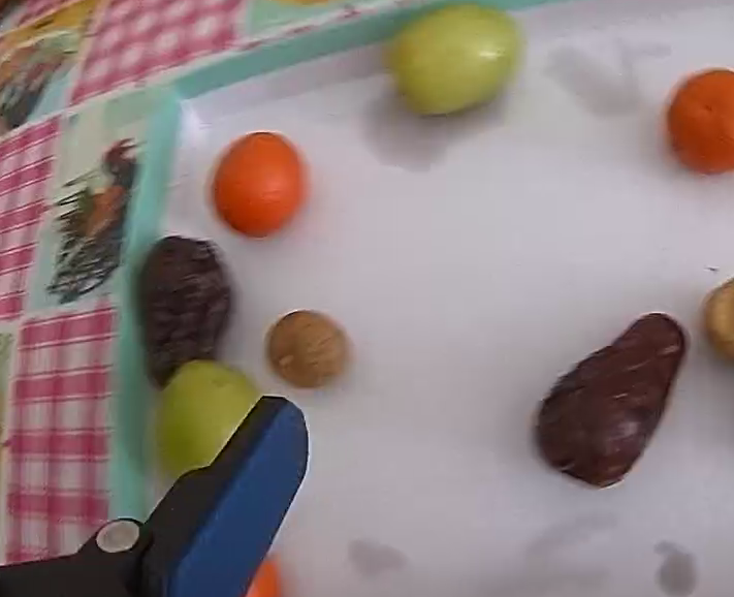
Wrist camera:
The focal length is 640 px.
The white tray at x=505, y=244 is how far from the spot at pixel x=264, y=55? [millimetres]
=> 131 mm.
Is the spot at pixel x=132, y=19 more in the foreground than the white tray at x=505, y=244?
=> No.
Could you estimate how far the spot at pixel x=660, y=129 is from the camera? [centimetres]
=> 20.3 cm.
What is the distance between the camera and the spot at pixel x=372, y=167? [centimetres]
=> 24.0 cm.
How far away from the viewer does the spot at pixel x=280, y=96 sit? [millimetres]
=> 269 mm.
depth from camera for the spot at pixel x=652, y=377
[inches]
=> 6.1 in.
